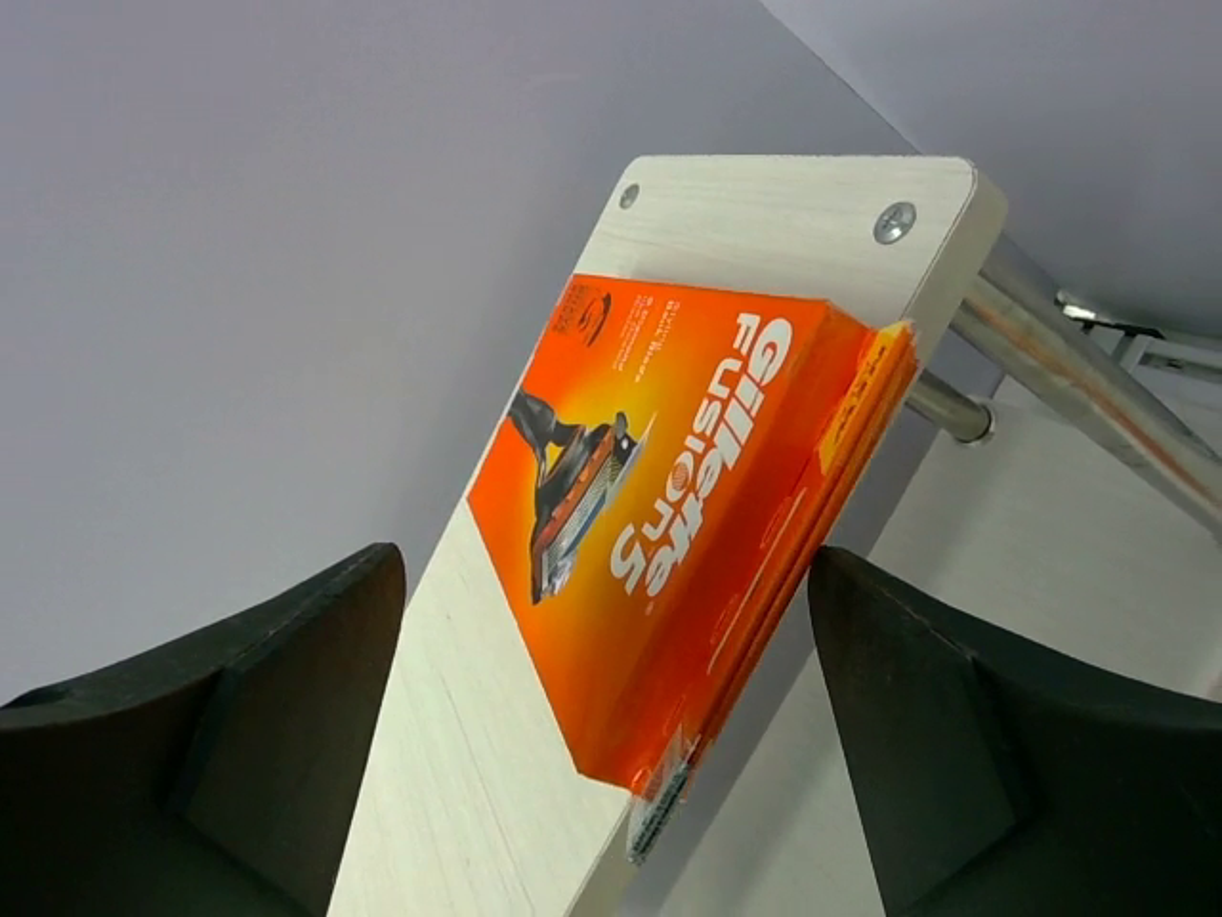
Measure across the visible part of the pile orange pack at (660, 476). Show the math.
Real size ≈ 10.5 cm
Edge pixels: (545, 688), (760, 294)
Apparent size = √((760 − 545)² + (688 − 294)²) = 449 px
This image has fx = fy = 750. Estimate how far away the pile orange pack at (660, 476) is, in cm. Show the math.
Distance = focal length × real size ÷ apparent size = 750 × 10.5 ÷ 449 = 17.5 cm
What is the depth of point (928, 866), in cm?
9.3
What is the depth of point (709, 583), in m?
0.149
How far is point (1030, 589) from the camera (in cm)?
41.4
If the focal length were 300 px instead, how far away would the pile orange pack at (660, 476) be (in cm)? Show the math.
Distance = focal length × real size ÷ apparent size = 300 × 10.5 ÷ 449 = 7.0 cm
